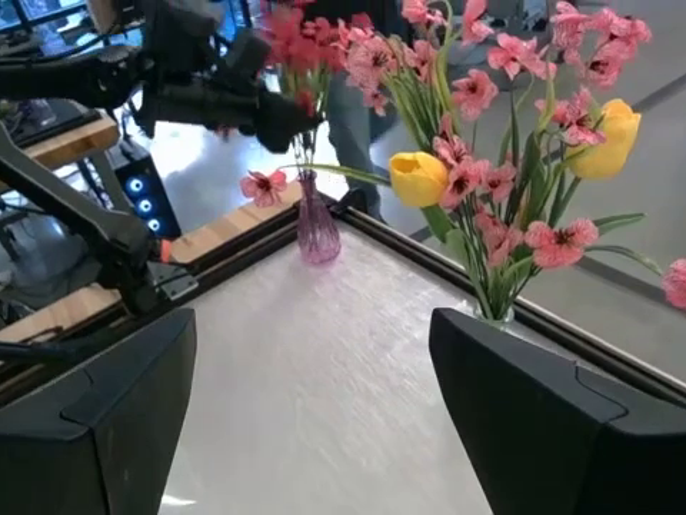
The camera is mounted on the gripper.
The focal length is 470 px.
need distance the purple vase near 319,235 to the yellow bud flower near 418,169 -> Somewhere around 0.482 m.
Would the yellow bud flower near 418,169 make it through a 0.02 m-wide passage? True or false? -> False
Quick one: the purple vase or the yellow bud flower near 418,169, which is farther out from the camera? -> The purple vase is further.
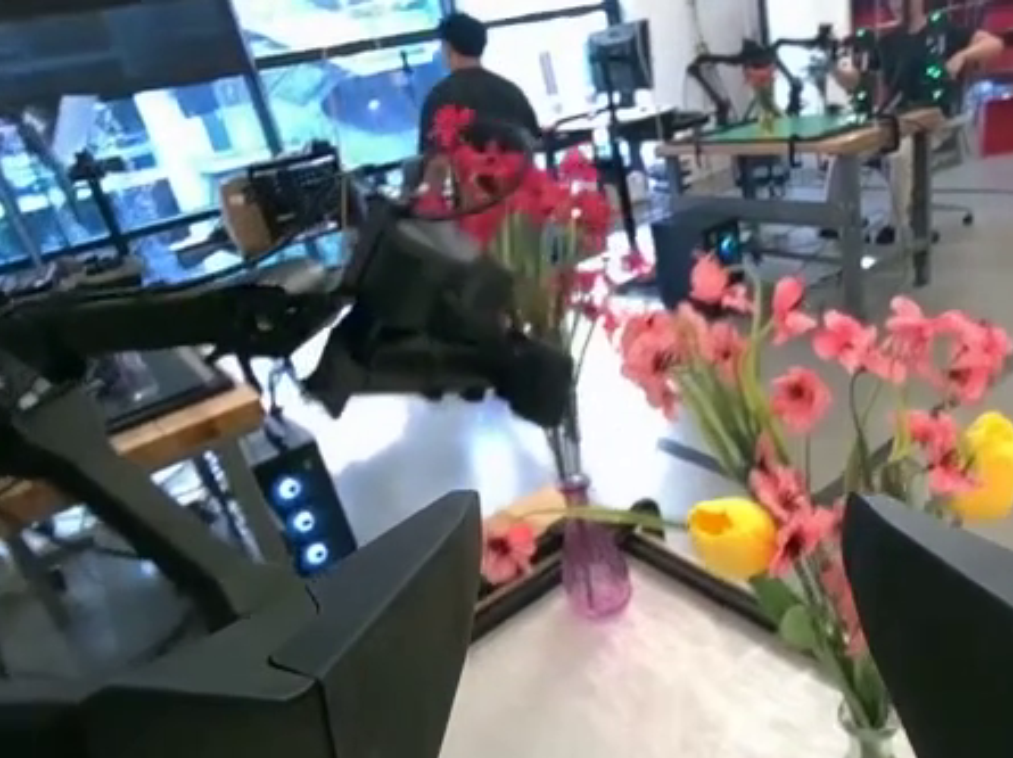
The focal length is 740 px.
need distance the yellow bud flower near 729,522 to the purple vase near 593,556 -> Somewhere around 0.470 m.
Would the blossom near 800,390 make it through a 0.06 m-wide passage? True or false? -> True
Quick one: the purple vase or the yellow bud flower near 729,522, which is farther out from the camera? -> The purple vase is further.
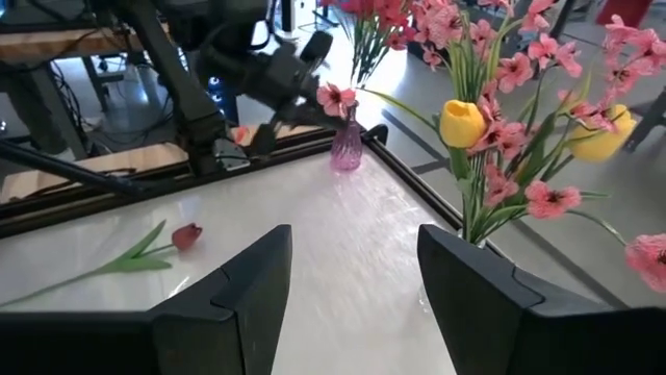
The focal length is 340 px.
need distance the yellow bud flower near 461,121 to the blossom near 548,202 -> Somewhere around 0.101 m.
Quick one: the blossom near 548,202 or the small purple vase, which is farther out from the camera? -> The small purple vase is further.
